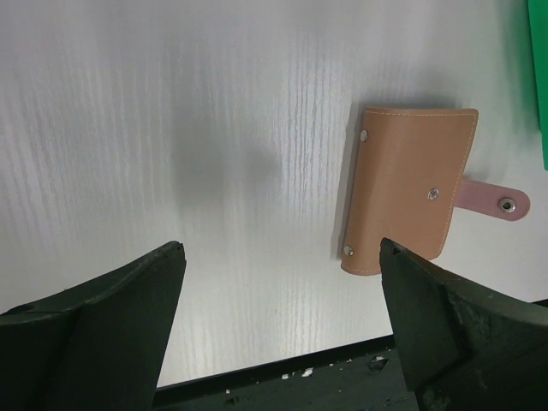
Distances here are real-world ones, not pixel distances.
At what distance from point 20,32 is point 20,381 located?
14.0 centimetres

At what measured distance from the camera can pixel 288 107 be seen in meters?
0.18

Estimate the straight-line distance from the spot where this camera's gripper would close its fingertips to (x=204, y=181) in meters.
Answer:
0.06

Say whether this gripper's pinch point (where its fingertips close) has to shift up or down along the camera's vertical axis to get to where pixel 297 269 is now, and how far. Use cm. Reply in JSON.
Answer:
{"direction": "down", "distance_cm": 2.3}

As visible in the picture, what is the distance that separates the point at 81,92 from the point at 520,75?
10.18 inches

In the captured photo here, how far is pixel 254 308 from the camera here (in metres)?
0.22

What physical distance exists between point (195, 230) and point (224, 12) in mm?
112

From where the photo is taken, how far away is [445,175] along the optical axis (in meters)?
0.21

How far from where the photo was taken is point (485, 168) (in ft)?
0.78

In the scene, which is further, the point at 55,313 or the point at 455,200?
the point at 455,200

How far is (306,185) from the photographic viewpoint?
20.0 cm

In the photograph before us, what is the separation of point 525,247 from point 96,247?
33.0cm

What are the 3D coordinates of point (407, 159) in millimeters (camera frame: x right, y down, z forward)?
(74, -27, 191)

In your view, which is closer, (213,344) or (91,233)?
(91,233)

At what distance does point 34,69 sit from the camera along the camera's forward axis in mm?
141

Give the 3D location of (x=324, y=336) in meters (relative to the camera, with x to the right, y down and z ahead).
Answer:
(0.035, 0.099, 0.253)

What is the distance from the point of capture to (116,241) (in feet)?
0.59

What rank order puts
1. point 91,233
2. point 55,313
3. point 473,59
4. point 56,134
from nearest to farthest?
point 55,313 < point 56,134 < point 91,233 < point 473,59

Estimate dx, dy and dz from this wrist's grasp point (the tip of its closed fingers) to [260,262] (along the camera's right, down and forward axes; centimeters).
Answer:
(-1.2, 1.6, 6.2)

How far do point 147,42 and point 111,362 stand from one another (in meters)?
0.13

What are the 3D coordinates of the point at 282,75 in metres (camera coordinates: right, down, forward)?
(0.002, -0.067, 0.172)

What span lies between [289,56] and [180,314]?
0.16 metres

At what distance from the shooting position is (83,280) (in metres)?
0.18

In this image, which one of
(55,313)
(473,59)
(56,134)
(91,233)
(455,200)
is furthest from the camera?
(455,200)

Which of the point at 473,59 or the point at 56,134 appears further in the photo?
the point at 473,59

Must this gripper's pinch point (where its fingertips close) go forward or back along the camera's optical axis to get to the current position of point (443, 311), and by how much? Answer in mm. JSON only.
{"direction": "back", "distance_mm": 61}

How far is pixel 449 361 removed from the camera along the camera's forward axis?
86 mm
